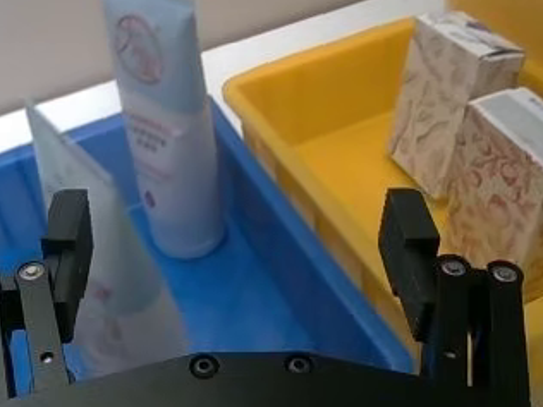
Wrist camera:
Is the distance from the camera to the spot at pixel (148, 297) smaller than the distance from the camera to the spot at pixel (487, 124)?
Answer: yes
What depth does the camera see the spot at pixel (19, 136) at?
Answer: 522 mm
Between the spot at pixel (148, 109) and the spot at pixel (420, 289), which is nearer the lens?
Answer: the spot at pixel (420, 289)
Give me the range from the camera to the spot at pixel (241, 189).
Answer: 397 mm
